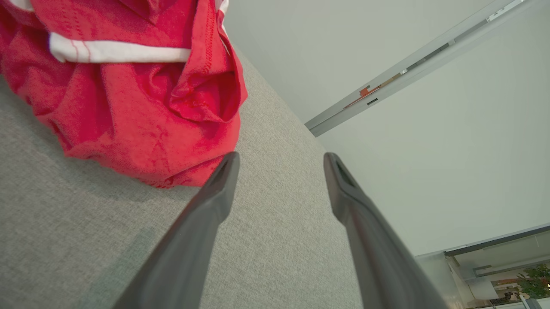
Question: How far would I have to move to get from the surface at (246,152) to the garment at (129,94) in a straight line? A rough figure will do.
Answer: 0.15 m

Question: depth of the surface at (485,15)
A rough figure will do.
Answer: 0.50 m

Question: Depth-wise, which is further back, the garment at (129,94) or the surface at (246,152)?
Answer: the surface at (246,152)

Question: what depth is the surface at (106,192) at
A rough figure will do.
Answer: 0.14 m

